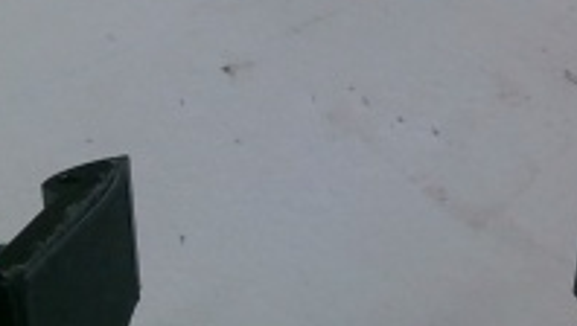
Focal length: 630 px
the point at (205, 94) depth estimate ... 255 millimeters
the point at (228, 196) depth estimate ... 217 millimeters
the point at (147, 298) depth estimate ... 189 millimeters
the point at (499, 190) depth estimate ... 222 millimeters
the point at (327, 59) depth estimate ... 272 millimeters
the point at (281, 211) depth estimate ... 213 millimeters
